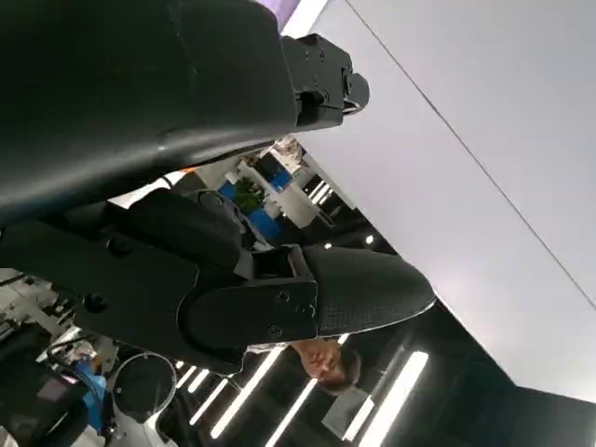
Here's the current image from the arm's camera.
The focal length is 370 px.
In this image, the depth of the surface at (483, 109) is roughly 55 centimeters.
Between the surface at (37, 393) and the surface at (507, 149), the one that comes first in depth is the surface at (507, 149).
Depth comparison of the surface at (298, 197) and the surface at (418, 345): the farther is the surface at (298, 197).
As for the surface at (431, 376) and the surface at (467, 75), the farther away is the surface at (431, 376).
